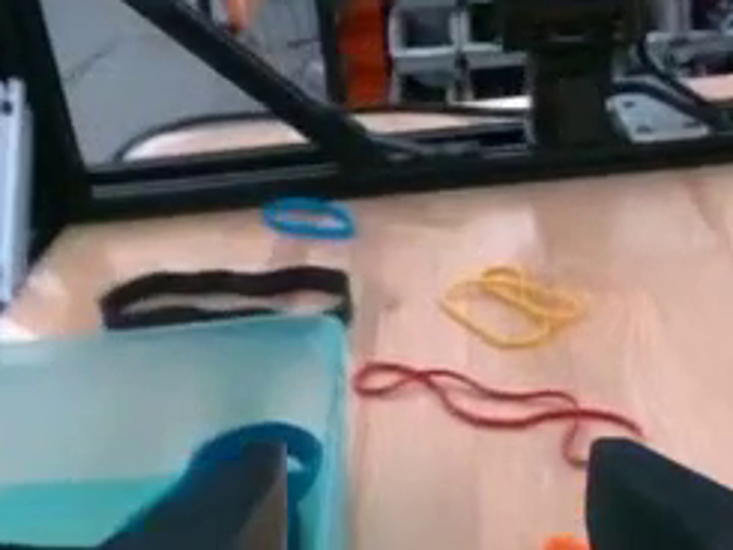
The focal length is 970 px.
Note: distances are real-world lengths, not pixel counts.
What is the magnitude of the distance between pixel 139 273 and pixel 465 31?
174.7cm

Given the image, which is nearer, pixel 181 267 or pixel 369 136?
pixel 181 267

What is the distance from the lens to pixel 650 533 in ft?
0.290

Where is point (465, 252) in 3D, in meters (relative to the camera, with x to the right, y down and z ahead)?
(0.057, -0.013, 0.569)

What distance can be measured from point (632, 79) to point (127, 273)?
0.357 metres

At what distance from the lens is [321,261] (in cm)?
58.4

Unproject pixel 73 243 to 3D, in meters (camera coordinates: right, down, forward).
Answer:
(-0.200, -0.021, 0.658)

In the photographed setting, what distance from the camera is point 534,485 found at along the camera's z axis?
0.380 meters

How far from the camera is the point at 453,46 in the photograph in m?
2.229

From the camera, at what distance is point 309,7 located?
8.503ft

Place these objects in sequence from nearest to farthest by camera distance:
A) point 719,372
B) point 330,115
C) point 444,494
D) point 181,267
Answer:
point 444,494, point 719,372, point 181,267, point 330,115

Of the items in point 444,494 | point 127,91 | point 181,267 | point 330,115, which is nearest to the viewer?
point 444,494

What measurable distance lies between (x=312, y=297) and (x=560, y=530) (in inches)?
8.78

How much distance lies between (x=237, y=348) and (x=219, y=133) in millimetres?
425

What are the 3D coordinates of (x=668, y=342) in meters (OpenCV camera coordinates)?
(0.141, 0.032, 0.458)

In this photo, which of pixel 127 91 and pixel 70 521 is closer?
pixel 70 521

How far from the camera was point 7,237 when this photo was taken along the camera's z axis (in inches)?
23.77

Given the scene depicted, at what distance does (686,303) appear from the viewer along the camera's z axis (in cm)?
48.9

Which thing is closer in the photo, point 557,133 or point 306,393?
point 306,393

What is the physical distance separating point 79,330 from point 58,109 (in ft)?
0.616

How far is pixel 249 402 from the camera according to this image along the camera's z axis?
402 millimetres

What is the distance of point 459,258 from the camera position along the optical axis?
566mm

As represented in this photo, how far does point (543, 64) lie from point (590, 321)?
0.214 meters
